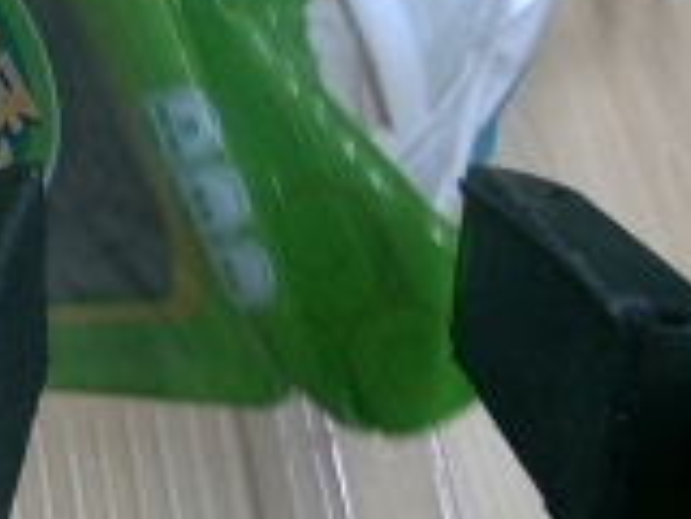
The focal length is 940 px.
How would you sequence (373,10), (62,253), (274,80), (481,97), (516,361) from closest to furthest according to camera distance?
(516,361) < (274,80) < (62,253) < (481,97) < (373,10)

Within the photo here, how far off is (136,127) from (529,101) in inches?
11.90

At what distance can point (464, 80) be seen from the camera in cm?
26.8

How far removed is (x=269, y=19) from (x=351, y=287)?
3.5cm

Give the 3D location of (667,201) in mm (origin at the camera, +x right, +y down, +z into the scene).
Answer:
(127, -25, 407)

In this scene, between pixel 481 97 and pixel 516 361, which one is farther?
pixel 481 97

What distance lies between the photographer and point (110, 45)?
0.381ft

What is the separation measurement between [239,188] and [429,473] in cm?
24.7

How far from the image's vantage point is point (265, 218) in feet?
0.383

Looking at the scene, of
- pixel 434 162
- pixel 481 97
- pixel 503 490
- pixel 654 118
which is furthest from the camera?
pixel 654 118

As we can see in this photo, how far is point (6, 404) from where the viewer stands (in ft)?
0.246

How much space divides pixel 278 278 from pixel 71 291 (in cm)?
3.9

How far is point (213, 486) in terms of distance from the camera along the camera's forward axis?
1.044ft

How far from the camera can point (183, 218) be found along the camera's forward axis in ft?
0.396

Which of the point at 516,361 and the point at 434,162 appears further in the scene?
the point at 434,162

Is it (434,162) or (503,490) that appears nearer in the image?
(434,162)

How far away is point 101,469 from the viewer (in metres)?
0.307

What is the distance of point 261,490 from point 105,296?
20.2cm

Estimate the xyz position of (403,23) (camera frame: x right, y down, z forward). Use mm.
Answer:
(18, -79, 316)

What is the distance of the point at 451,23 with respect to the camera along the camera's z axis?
297mm

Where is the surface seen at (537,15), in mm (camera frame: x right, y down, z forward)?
(59, -77, 304)

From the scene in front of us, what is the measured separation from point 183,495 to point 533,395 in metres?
0.246

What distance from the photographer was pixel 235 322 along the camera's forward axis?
0.404 feet
